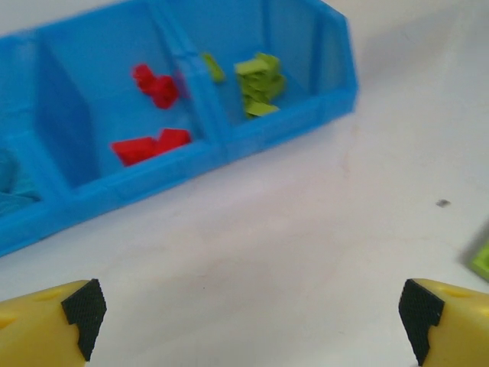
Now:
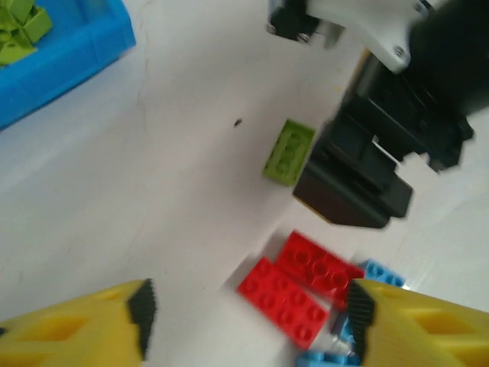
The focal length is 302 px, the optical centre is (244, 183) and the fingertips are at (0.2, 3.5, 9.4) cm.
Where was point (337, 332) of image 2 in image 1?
out of view
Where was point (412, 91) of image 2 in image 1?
out of view
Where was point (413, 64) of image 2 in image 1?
out of view
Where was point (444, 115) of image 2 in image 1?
out of view
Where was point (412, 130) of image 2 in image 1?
out of view
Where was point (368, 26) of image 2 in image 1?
out of view
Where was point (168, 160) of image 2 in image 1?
[362, 221]
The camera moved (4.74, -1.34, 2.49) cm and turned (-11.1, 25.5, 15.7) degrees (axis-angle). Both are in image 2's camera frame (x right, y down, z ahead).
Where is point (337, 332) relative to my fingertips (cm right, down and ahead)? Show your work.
Match in image 1: out of view, so can't triangulate
Depth by eye ≈ 21.8 cm
Right of the camera ≈ 6.8 cm
Down from the camera ≈ 10.9 cm
From the fingertips = (right, down, depth) − fingertips = (6.8, 10.9, 21.8) − (0.2, 3.5, 9.4) = (6.6, 7.4, 12.4) cm
If I closed now, would that point be between the fingertips? no
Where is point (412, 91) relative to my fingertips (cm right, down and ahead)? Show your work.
Match in image 1: out of view, so can't triangulate
Depth by eye ≈ 14.7 cm
Right of the camera = (x − centre x) × depth / focal length = (412 − 244) × 14.7 / 302 = 8.2 cm
Down from the camera = (y − centre y) × depth / focal length = (91 − 183) × 14.7 / 302 = -4.5 cm
From the fingertips = (right, down, depth) − fingertips = (8.2, -4.5, 14.7) − (0.2, 3.5, 9.4) = (8.0, -8.0, 5.3) cm
If I closed now, would that point be between the fingertips? no
